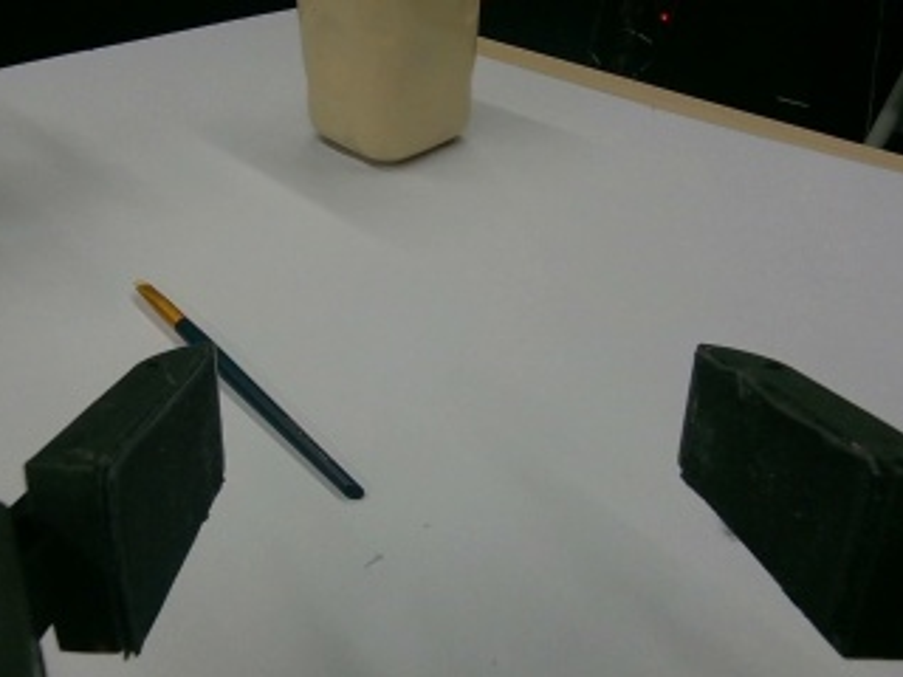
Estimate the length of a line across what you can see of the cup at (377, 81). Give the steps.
Real size ≈ 9.5 cm
Edge pixels: (308, 81), (469, 81)
Size in pixels = 469 - 308 = 161 px
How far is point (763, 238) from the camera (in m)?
0.305
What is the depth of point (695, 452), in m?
0.095
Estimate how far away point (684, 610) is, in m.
0.165
